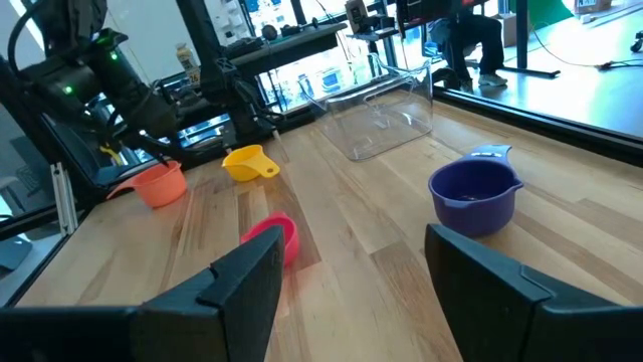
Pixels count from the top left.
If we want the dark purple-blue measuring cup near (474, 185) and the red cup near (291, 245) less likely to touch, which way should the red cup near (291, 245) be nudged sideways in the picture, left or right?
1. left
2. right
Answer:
1
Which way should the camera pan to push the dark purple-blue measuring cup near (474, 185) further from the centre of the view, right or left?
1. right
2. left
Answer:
2
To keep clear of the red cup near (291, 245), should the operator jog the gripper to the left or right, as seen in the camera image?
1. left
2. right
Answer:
2
